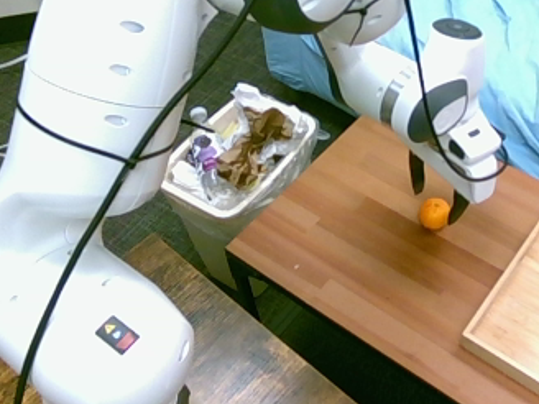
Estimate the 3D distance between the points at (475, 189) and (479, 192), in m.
0.008
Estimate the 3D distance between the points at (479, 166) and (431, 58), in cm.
18.6
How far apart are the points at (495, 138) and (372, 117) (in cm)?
19.2
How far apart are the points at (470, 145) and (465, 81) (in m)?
0.108
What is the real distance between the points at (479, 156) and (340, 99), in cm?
21.2
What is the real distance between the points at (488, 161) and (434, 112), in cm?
16.8
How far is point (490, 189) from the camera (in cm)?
98.6
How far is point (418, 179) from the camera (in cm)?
111.7
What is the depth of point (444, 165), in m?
1.017
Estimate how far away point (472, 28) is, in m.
0.887
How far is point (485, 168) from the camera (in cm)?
95.7
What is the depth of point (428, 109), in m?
0.832
